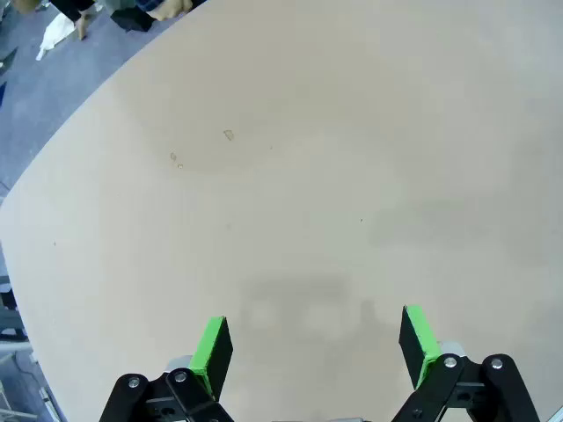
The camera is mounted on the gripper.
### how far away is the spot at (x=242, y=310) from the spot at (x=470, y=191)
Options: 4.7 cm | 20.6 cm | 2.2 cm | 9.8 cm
20.6 cm

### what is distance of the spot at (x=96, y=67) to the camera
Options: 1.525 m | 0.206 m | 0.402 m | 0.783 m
1.525 m

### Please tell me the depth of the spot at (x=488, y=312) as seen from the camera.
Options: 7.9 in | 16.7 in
7.9 in

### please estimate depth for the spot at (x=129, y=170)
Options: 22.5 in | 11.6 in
11.6 in

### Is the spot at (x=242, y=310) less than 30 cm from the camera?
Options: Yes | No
Yes

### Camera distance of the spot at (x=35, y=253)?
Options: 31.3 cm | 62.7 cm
31.3 cm

